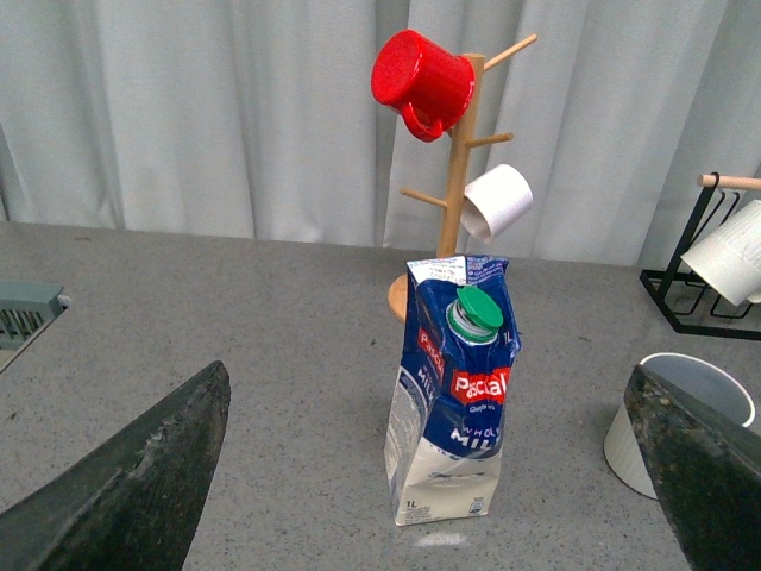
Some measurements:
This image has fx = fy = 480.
**Question:** which way must the small white cup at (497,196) travel sideways to end up centred in the photo?
**Answer:** left

**Question:** In the wrist camera's frame, what's the left/right, up/down and forward/back translation from the red mug at (419,80) to the wooden mug tree at (464,142)? I need it in inches.
**Answer:** 2.0 inches to the right, 1.0 inches down, 3.2 inches forward

**Question:** Starting from the red mug, which way in the image do you go to reach the small white cup: up or down?
**Answer:** down

**Question:** If the gripper fingers can only open to 2 inches, is the red mug narrow enough to fit between them?
**Answer:** no

**Question:** Based on the photo, is the small white cup too wide to grip with fingers that open to 4 inches?
**Answer:** no

